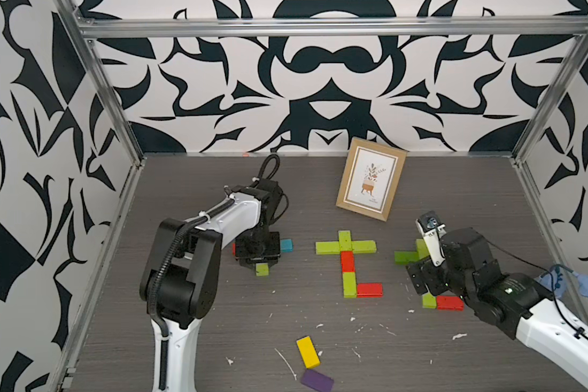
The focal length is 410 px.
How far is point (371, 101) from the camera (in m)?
1.14
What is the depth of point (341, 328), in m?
0.91
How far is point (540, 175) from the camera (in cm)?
120.4
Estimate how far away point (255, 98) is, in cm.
111.0
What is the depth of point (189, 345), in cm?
61.6
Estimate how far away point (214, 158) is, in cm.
124.2
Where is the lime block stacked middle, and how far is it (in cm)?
(346, 241), 102.5 cm
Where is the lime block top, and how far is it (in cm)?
(322, 248), 101.1 cm
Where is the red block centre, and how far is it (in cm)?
(347, 259), 99.7 cm
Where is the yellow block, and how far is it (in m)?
(307, 350), 0.857 m
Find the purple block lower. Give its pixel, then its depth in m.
(315, 379), 0.836 m
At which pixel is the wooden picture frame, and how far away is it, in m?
(371, 175), 1.055 m
